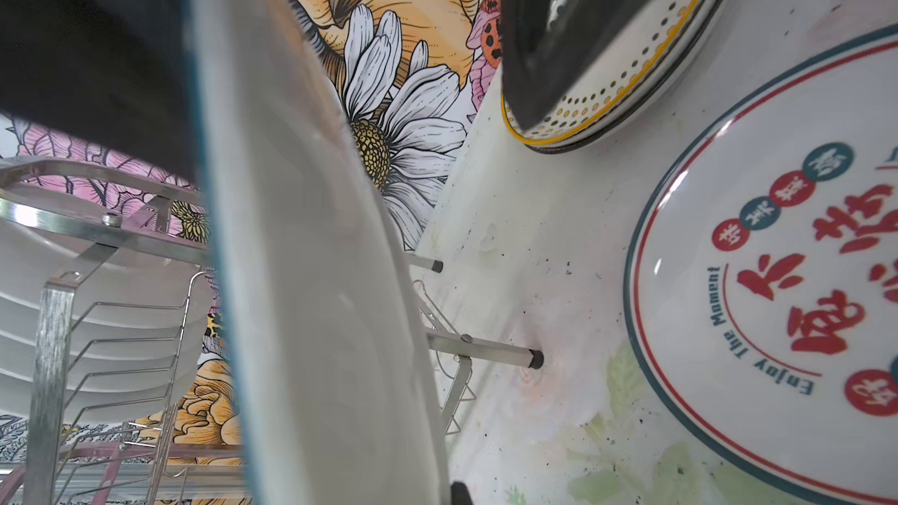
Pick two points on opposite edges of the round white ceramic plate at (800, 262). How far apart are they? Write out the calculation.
Physical size ≈ 19.5 cm
Edge pixels: (797, 67), (797, 493)
Size in the image = 493 - 67 = 426 px
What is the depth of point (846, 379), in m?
0.17
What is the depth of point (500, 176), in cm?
44.8
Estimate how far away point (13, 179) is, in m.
0.27
